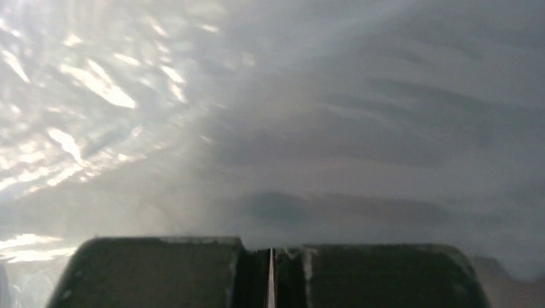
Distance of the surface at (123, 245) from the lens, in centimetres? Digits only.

3.2

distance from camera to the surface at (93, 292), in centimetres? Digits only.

2.9

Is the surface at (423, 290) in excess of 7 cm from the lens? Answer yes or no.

no

